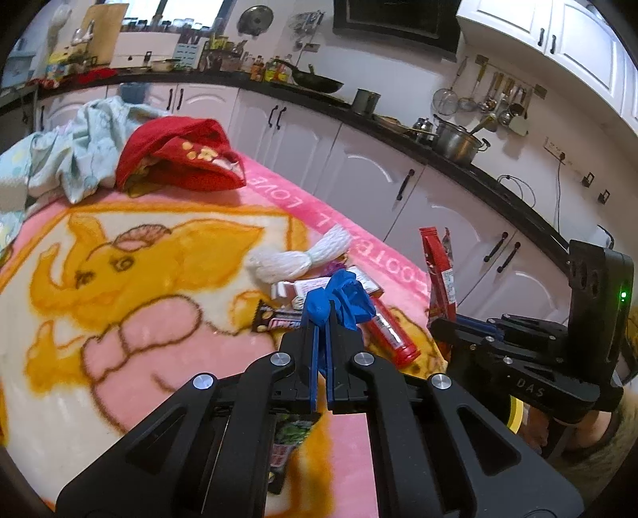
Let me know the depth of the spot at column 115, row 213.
It's roughly 26.1 cm from the lens.

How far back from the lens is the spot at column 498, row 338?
I'd estimate 13.9 cm.

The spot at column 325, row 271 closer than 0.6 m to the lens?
yes

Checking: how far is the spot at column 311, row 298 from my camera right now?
Close to 11.6 cm.

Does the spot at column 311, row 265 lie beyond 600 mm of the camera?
no

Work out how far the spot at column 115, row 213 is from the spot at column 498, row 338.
46.1 cm or so.

